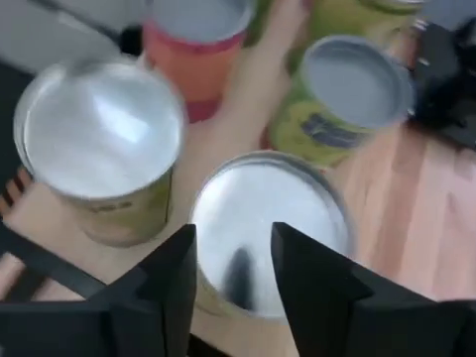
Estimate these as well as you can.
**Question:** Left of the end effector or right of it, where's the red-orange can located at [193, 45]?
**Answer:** left

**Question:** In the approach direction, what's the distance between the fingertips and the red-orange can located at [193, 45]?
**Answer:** around 0.163 m

